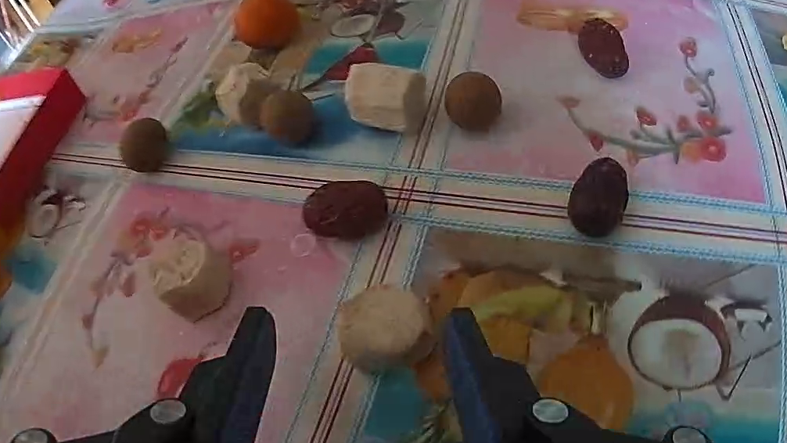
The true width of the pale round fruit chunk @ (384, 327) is 0.026 metres.
